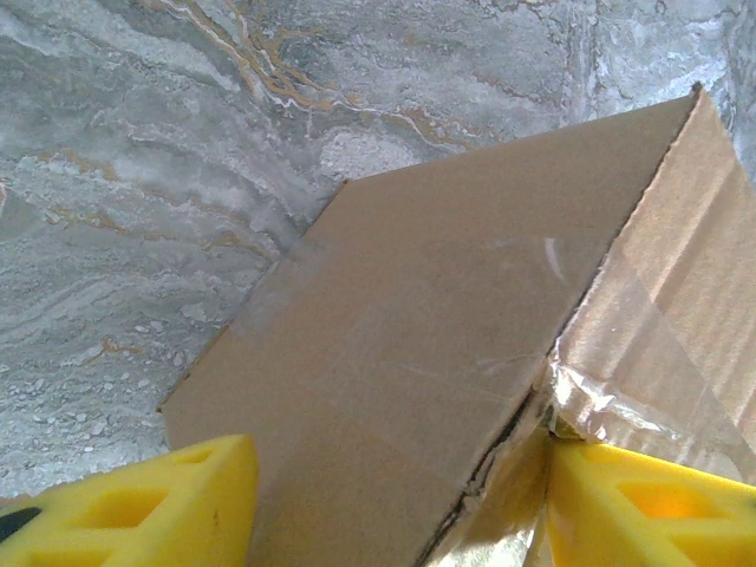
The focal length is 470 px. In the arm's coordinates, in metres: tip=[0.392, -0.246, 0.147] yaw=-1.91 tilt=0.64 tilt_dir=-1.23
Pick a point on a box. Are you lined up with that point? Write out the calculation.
Box: pixel (476, 295)
Going straight down, the gripper lands at: (390, 458)
Error right in the picture ≈ 0.018 m
Error up in the picture ≈ 0.032 m
Picture right, in the arm's axes = (cos(yaw), sin(yaw)) = (cos(-1.91), sin(-1.91)) = (-0.333, -0.943)
Picture up, in the arm's axes = (-sin(yaw), cos(yaw)) = (0.943, -0.333)
Move = error right * picture right + error up * picture up = 0.018 * (-0.333, -0.943) + 0.032 * (0.943, -0.333) = (0.024, -0.028) m
Target = tip + move = (0.392, -0.246) + (0.024, -0.028) = (0.416, -0.274) m
Distance to move = sqrt(0.024^2 + (-0.028)^2) = 0.037 m
Lined up (within 0.02 m)? 0.037 >= 0.02, so no
